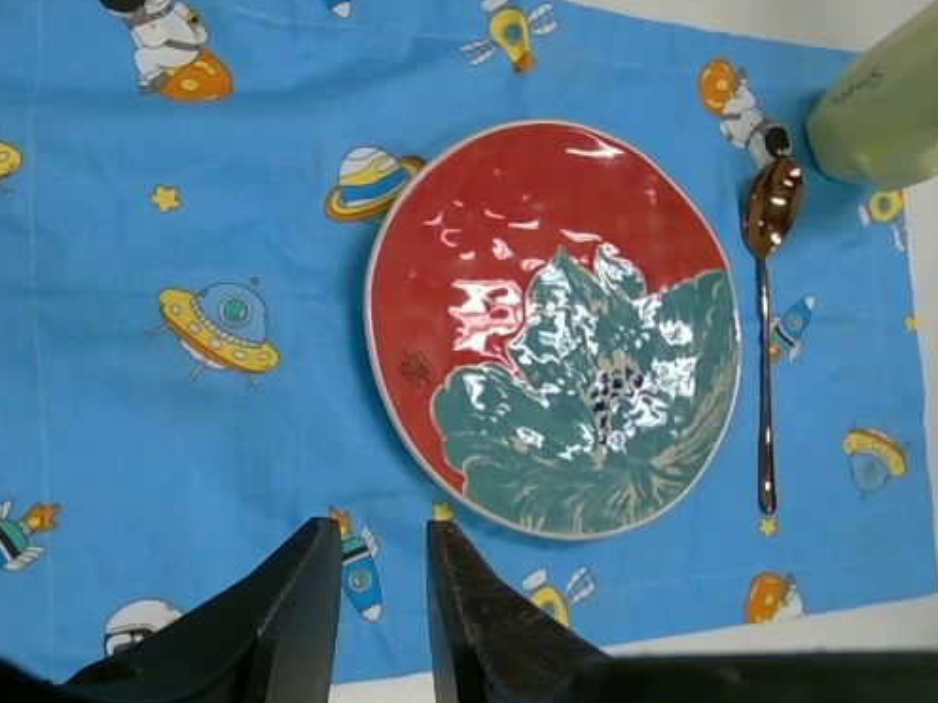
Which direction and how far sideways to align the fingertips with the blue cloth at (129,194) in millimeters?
left 117

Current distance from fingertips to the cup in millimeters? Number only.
418

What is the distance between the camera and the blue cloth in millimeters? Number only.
329

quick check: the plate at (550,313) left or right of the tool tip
right

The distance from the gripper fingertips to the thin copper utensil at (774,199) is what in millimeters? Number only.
398

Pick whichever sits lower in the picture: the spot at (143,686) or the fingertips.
the spot at (143,686)

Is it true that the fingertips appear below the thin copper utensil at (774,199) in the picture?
yes

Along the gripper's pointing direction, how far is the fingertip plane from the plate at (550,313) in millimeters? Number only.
219

